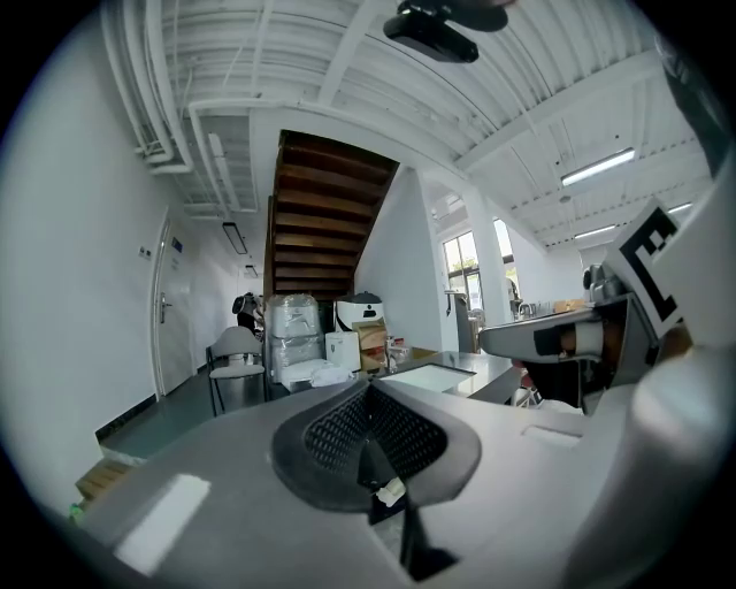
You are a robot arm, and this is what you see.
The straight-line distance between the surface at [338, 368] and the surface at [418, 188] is 1.8m.
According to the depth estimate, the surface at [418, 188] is 1.6m from the camera.
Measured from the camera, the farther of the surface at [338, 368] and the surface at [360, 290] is the surface at [360, 290].
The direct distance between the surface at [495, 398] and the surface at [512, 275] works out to 5.7m.
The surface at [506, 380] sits 0.6m from the camera.
